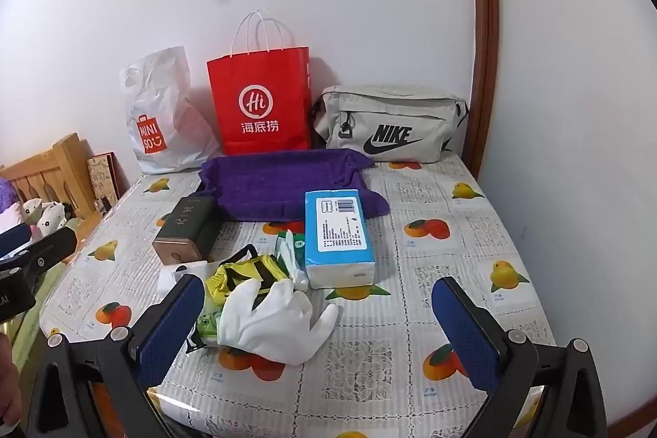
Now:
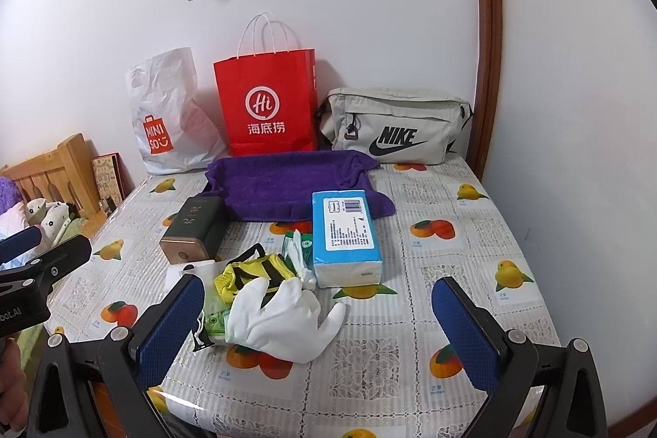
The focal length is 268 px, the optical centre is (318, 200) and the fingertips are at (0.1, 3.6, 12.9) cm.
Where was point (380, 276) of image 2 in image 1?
[373, 277]
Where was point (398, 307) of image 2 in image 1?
[392, 308]
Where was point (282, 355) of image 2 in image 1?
[274, 357]
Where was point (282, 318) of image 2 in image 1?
[273, 320]
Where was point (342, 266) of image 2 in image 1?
[335, 267]
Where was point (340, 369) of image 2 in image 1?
[332, 371]
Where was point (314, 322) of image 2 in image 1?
[306, 324]
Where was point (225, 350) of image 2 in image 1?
[218, 352]
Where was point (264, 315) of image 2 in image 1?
[255, 317]
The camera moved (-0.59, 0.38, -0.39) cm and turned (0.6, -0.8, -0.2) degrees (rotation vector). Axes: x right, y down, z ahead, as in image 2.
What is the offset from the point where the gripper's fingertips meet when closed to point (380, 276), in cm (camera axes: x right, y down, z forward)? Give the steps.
Match in image 1: (373, 277)
Lens distortion: small
Without the rotation = (373, 277) rotated by (-0.6, 0.8, 0.2) degrees = (377, 280)
Parallax in y = 280 − 276 = 4 px, too small to triangulate
Estimated depth ≈ 35.1 cm
Right of the camera ≈ 8.5 cm
Down from the camera ≈ 10.4 cm
Offset = (right, down, depth) − fingertips = (8.5, 10.4, 35.1) − (0.1, 3.6, 12.9) = (8.4, 6.8, 22.2) cm
If I closed now, would that point be between the fingertips? no
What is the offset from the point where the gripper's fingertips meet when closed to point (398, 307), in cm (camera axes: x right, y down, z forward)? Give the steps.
Match in image 1: (392, 308)
Lens distortion: small
Without the rotation = (392, 308) rotated by (-0.6, 0.8, 0.2) degrees = (396, 312)
Parallax in y = 312 − 307 = 5 px, too small to triangulate
Estimated depth ≈ 32.6 cm
Right of the camera ≈ 10.6 cm
Down from the camera ≈ 14.2 cm
Offset = (right, down, depth) − fingertips = (10.6, 14.2, 32.6) − (0.1, 3.6, 12.9) = (10.5, 10.6, 19.7) cm
If I closed now, would that point be between the fingertips? no
